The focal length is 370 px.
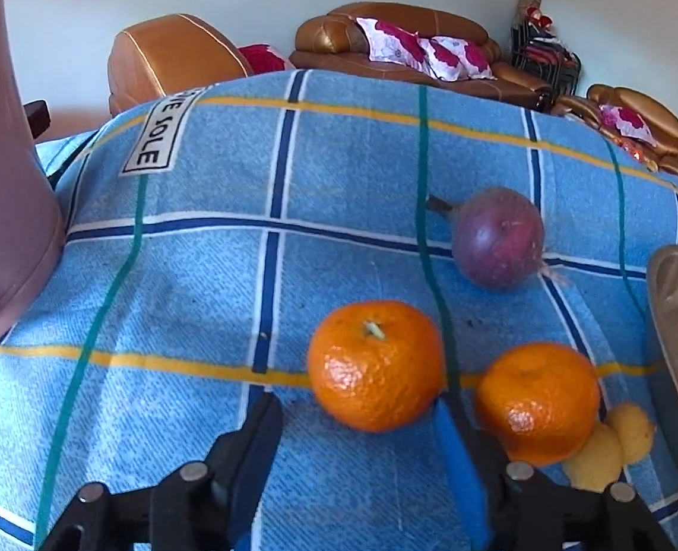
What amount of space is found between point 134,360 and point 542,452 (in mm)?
156

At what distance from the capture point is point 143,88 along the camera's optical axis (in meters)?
0.88

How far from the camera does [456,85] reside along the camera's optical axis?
6.699 ft

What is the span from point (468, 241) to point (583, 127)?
0.18 metres

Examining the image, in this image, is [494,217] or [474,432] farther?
[494,217]

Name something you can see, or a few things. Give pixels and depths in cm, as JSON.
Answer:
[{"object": "blue checked cloth", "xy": [189, 290], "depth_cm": 16.0}, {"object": "purple passion fruit", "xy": [497, 237], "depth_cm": 15.2}]

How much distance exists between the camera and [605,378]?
5.52 inches

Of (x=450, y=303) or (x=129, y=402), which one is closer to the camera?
(x=129, y=402)

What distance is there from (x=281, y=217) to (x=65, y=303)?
124mm

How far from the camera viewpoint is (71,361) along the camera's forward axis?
0.12 metres

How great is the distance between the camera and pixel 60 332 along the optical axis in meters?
0.13

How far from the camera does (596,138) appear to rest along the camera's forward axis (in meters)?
0.22

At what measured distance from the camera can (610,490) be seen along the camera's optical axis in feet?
0.18

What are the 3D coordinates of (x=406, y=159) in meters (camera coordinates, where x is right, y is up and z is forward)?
(0.038, 0.067, 0.199)

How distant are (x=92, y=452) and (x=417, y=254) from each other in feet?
0.58

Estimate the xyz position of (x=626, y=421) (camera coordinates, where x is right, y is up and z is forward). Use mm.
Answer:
(117, -57, 105)

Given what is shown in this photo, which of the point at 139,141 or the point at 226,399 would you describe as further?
the point at 139,141

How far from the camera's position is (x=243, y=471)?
0.240 feet
